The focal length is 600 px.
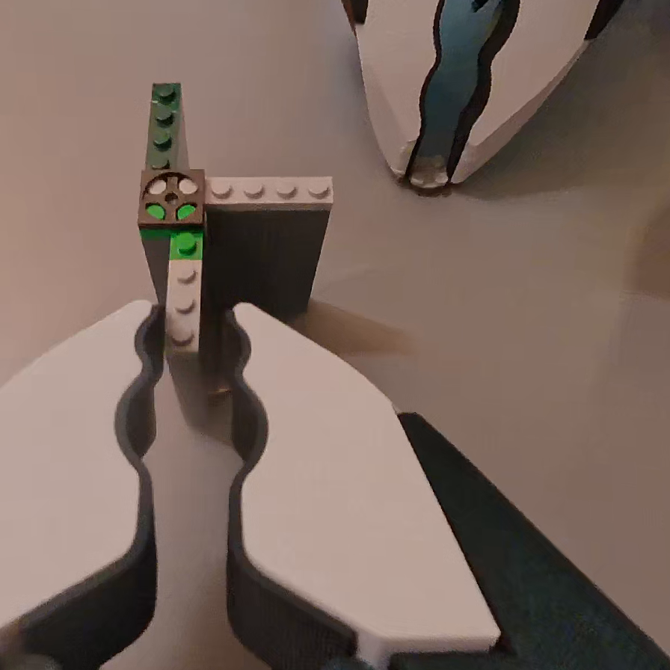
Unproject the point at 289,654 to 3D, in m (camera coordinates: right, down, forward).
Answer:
(-0.006, 0.038, 0.070)

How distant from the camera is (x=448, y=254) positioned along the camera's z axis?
23.1cm

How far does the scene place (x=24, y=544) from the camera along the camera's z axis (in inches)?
2.54

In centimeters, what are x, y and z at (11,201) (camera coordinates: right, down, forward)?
(-12.6, -5.2, 21.4)

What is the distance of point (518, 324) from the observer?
0.223 meters

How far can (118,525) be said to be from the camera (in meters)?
0.070

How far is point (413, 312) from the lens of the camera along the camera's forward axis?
0.720 ft

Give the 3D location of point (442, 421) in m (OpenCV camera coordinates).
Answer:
(0.032, 0.028, 0.205)

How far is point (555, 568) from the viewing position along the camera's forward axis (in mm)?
78

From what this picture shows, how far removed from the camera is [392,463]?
3.49 inches

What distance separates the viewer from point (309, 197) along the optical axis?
0.508 ft

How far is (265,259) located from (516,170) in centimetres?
12.1

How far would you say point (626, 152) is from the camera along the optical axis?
0.260m
